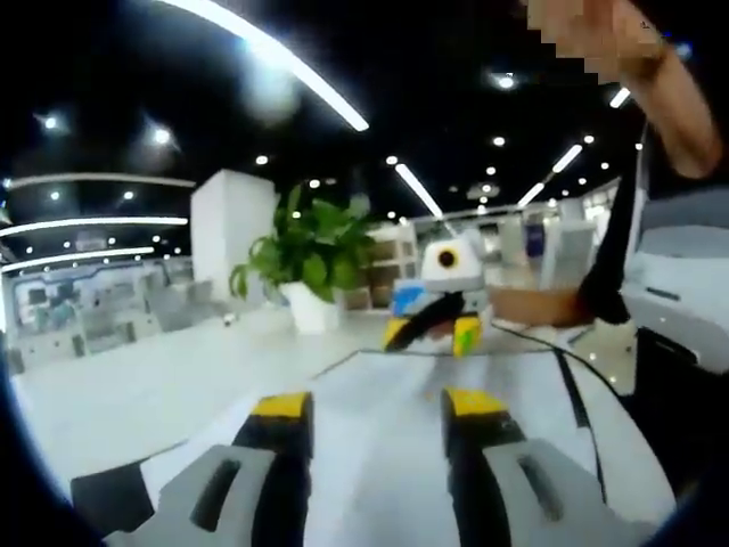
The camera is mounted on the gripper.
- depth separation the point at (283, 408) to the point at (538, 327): 25.8 cm
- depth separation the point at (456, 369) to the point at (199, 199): 250.9 cm
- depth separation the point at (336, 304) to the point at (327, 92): 109.6 cm
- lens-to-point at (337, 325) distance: 60.3 cm
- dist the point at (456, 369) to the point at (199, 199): 390.7 cm
